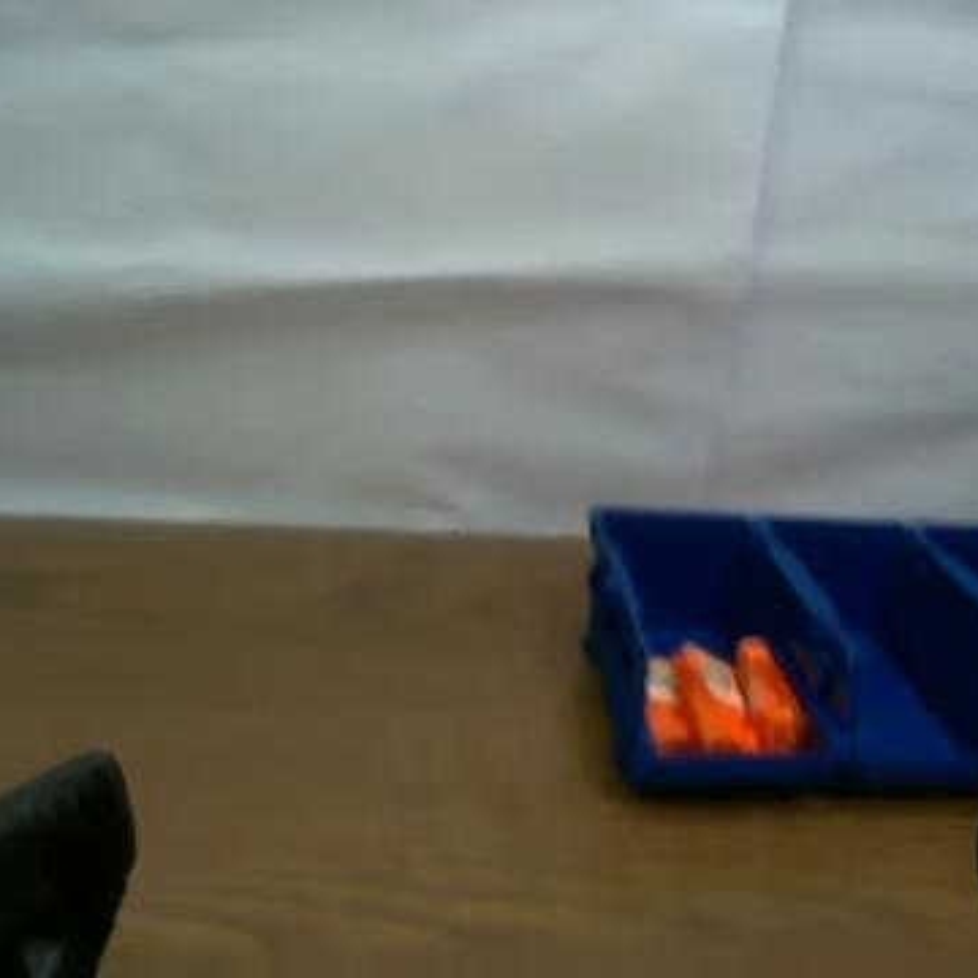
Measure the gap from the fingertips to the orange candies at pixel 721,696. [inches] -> about 14 in
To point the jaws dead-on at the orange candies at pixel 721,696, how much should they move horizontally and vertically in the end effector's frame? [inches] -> 3 in to the right and 8 in down
